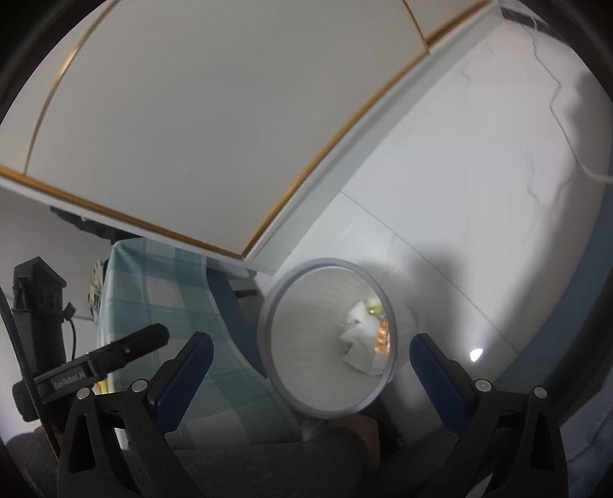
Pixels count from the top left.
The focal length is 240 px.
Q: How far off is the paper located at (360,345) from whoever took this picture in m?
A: around 0.437 meters
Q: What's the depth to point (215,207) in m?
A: around 0.445 meters
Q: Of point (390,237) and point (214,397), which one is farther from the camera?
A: point (390,237)
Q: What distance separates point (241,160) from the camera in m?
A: around 0.408 meters
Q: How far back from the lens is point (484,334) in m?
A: around 0.341 meters
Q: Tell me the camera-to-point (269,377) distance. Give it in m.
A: around 0.308 meters
